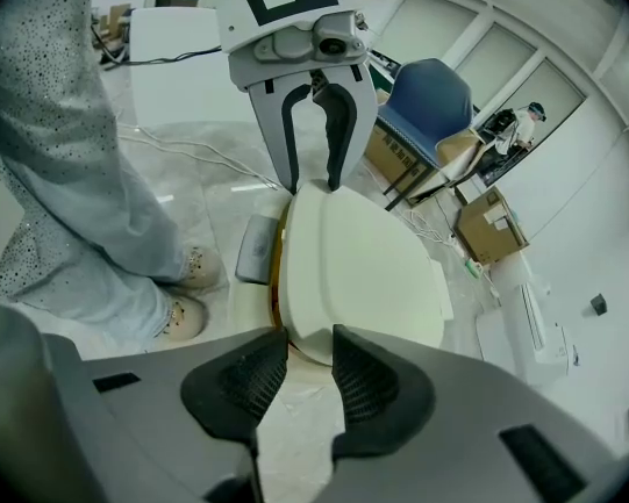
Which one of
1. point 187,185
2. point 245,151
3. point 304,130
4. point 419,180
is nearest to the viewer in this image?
point 187,185

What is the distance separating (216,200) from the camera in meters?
0.637

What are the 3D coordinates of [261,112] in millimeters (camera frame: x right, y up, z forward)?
(-42, 110, 113)

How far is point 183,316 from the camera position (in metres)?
0.378

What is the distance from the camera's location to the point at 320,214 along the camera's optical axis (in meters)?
0.161

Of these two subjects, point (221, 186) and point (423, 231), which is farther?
point (423, 231)

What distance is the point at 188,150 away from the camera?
65.7 centimetres

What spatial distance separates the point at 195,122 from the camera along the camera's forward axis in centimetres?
73.7

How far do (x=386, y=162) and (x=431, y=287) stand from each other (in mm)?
1302

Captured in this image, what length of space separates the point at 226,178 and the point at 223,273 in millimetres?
430

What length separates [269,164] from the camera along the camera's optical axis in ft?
2.709

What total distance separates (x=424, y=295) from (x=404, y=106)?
110.1cm

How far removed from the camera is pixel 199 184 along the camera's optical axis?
626mm

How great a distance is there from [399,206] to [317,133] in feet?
2.695

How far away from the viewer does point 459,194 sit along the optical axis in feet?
7.328

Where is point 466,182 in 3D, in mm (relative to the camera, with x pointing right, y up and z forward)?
(2330, 1011, 2110)

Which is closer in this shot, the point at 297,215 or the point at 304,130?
the point at 297,215

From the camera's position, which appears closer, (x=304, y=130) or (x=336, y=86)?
(x=336, y=86)

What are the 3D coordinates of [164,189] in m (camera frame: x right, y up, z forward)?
(-0.596, 0.239, 0.550)

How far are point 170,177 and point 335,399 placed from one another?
1.036m

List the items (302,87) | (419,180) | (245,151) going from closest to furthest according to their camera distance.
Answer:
1. (302,87)
2. (419,180)
3. (245,151)

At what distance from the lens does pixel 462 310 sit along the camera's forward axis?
101.8 cm

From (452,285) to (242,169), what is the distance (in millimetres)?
1508
